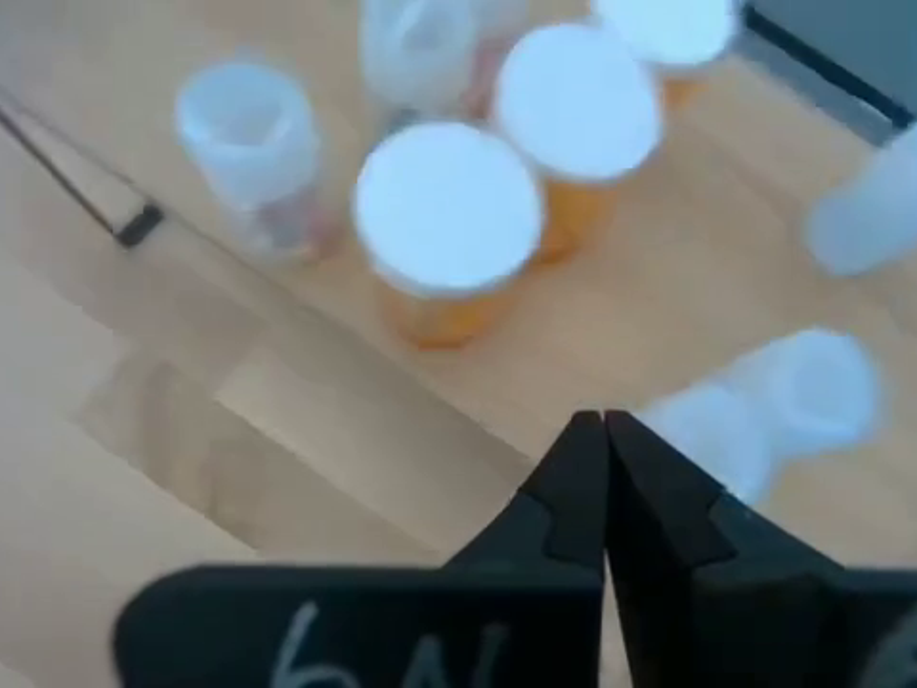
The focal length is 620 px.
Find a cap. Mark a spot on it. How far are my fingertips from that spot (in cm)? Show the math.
Where the fingertips would meet: at (601, 448), depth ≈ 10.9 cm
Cap: at (449, 211), depth ≈ 14.6 cm
Ahead = object depth − fingertip depth = 14.6 − 10.9 = 3.7 cm
Right of the fingertips ≈ -3.2 cm
Down from the fingertips ≈ -4.9 cm
Total distance = √(ahead² + right² + down²) = √(3.7² + (-3.2)² + (-4.9)²) = 6.9 cm
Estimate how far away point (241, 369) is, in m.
0.33
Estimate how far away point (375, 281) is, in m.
0.21
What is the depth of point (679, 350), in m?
0.22
